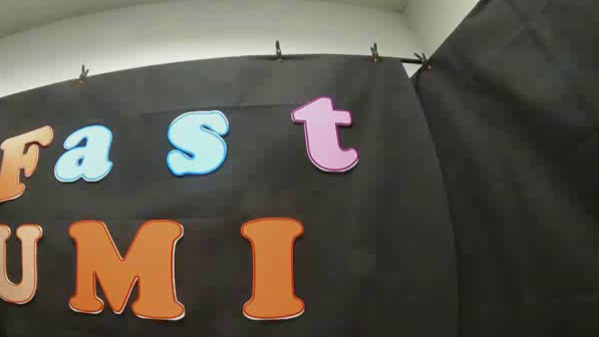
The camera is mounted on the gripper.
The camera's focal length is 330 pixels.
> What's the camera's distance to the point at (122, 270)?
roughly 68.3 centimeters
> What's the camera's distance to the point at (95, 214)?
roughly 73.3 centimeters
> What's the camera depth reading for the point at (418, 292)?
roughly 75.1 centimeters
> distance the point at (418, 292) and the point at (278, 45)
roughly 100.8 centimeters
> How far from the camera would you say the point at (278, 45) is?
roughly 108.4 centimeters
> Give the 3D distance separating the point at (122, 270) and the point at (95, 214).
roughly 19.9 centimeters
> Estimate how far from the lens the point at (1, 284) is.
roughly 57.9 centimeters
